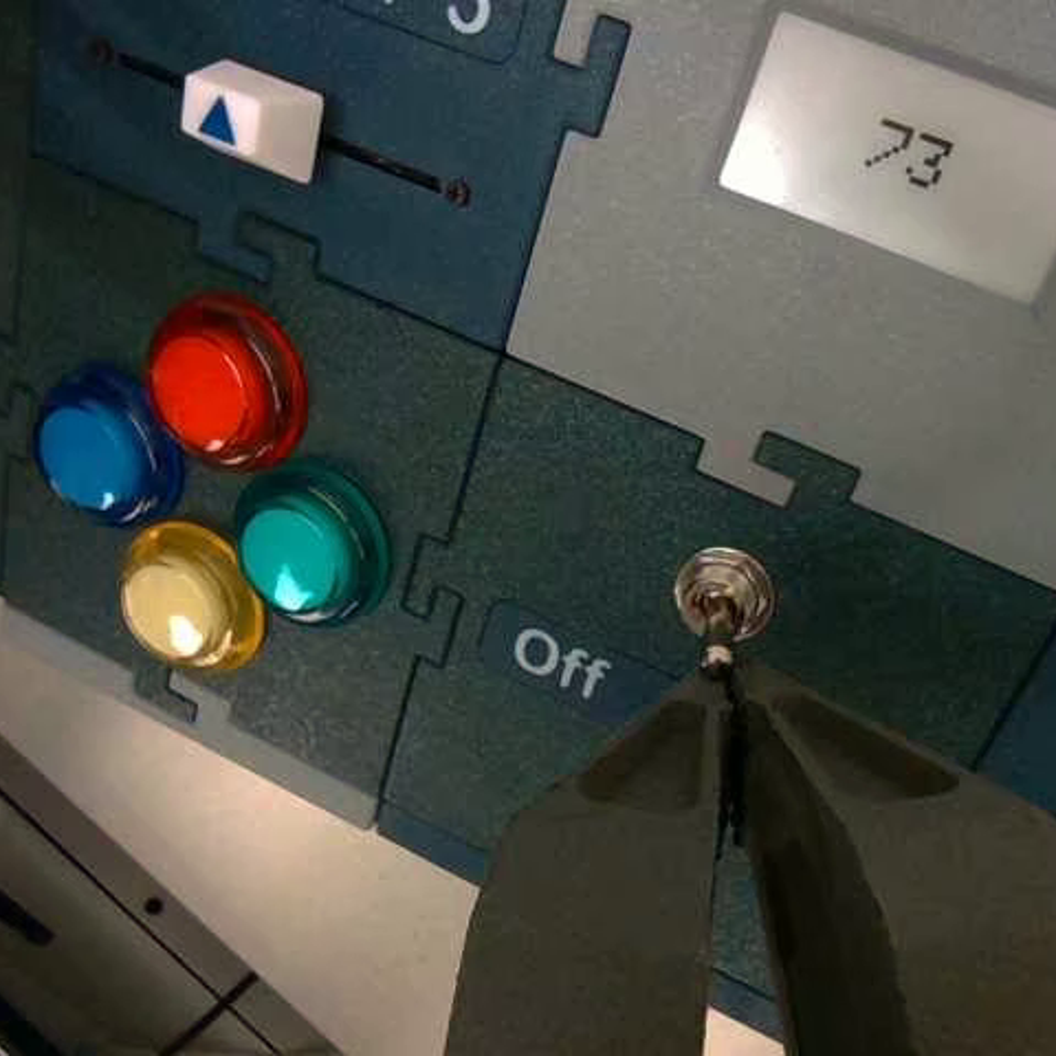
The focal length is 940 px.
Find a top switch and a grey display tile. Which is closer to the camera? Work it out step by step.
Top switch: pixel (724, 601), depth: about 15.6 cm
Grey display tile: pixel (916, 155), depth: about 13.1 cm
Comparison: 13.1 < 15.6
Closer to the camera: grey display tile
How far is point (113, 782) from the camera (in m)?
0.351
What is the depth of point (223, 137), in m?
0.143
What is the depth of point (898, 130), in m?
0.131
